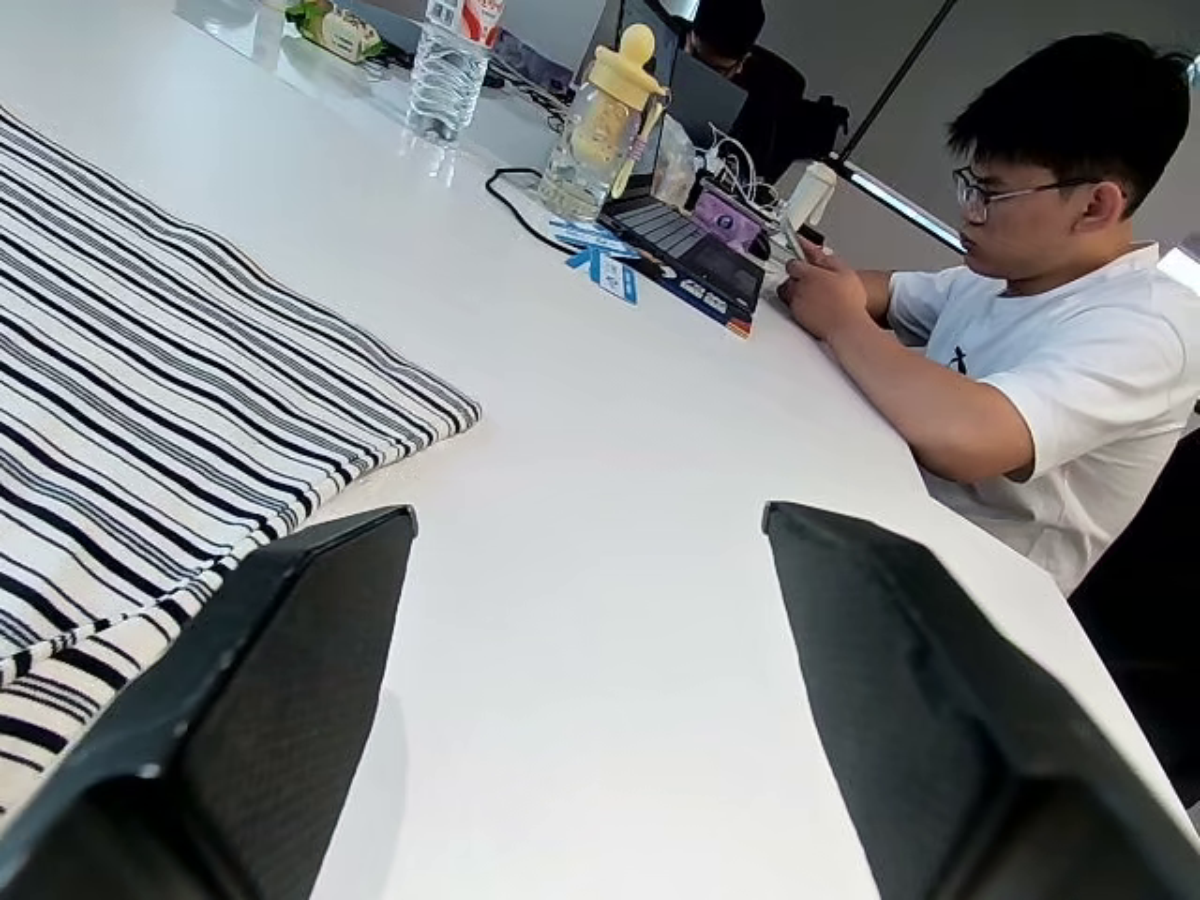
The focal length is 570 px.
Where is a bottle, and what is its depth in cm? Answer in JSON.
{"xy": [460, 29], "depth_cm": 55.0}
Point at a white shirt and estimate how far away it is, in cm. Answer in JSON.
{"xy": [1094, 357], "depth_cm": 58.1}
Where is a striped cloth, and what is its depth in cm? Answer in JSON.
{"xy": [190, 404], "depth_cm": 20.8}
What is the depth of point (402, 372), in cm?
28.2
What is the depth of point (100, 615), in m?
0.145
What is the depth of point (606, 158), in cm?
60.5
